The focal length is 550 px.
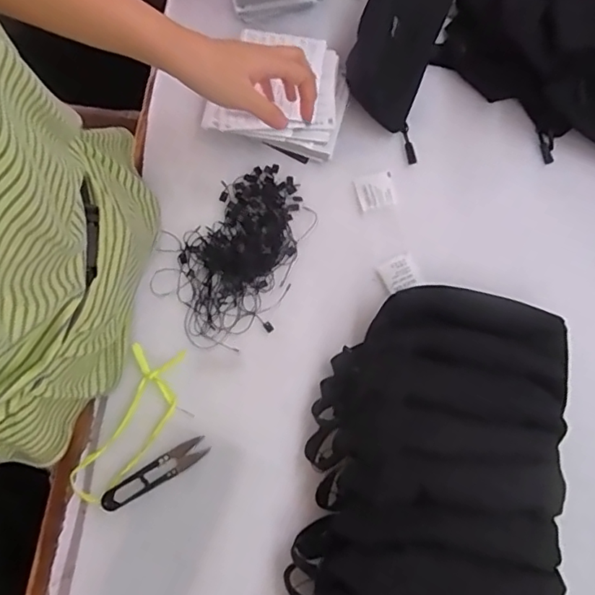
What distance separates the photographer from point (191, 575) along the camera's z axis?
50.8cm

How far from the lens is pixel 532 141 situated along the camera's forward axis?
0.609m

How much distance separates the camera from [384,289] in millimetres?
569

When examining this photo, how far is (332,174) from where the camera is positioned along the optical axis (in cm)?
59.4

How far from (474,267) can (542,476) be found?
0.704ft

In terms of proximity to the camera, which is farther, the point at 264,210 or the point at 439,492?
the point at 264,210

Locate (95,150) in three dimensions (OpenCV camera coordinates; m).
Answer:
(-0.173, -0.126, 0.478)

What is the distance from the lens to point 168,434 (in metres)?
0.516

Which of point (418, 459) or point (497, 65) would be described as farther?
point (497, 65)

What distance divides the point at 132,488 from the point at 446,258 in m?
0.381

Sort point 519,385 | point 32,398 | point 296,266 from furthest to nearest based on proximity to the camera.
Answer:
point 296,266 > point 519,385 > point 32,398

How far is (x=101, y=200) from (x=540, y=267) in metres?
0.436

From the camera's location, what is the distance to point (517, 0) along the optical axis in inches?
22.41

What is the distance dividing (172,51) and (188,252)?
197 millimetres

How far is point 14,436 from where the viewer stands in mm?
451

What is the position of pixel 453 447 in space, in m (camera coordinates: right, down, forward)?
(0.125, 0.120, 0.443)

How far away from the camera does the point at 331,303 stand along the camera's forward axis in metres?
0.566

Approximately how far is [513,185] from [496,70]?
12.5 centimetres

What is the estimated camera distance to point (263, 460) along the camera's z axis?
0.518 m

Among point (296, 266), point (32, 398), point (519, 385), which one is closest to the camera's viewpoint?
point (32, 398)

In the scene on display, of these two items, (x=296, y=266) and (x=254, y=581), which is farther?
(x=296, y=266)

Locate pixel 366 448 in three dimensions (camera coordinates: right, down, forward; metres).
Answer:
(0.059, 0.130, 0.476)

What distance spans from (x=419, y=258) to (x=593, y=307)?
0.189 metres
